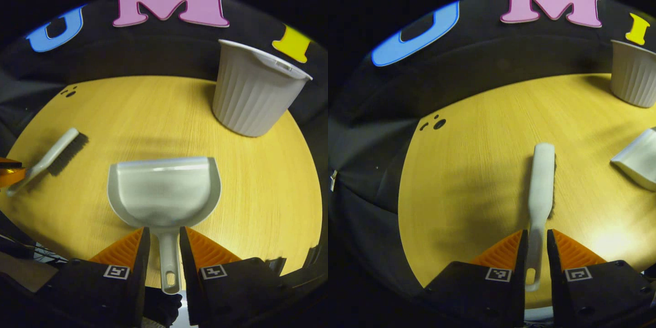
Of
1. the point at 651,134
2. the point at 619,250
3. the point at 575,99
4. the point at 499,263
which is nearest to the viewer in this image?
the point at 499,263

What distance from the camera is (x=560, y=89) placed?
13.24 inches

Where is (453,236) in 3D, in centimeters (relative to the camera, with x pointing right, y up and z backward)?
(-7.9, -14.2, -22.8)

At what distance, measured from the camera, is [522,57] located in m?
0.306

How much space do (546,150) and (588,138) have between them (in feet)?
0.389

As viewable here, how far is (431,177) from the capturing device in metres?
0.313

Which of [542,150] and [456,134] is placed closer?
[542,150]

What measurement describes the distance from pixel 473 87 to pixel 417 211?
0.414m

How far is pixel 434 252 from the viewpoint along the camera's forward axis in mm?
223

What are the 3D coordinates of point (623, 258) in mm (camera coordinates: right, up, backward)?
(178, -167, -104)

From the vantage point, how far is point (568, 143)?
0.241 m

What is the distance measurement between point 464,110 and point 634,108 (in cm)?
49.1

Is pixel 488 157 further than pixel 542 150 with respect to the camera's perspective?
Yes

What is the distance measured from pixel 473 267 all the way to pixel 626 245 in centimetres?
22.3

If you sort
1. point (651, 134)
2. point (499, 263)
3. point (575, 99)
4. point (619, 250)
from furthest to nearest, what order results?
1. point (575, 99)
2. point (651, 134)
3. point (619, 250)
4. point (499, 263)

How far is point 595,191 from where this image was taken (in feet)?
0.595

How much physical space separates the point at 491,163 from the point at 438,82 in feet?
1.083

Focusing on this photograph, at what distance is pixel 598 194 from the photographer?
176mm

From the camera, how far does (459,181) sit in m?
0.283

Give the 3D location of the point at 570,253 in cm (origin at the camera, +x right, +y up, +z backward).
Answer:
(5.2, -7.7, -7.8)

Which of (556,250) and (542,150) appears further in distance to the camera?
(542,150)

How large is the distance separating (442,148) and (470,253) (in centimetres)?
27.1

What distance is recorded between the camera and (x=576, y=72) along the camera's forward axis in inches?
14.11
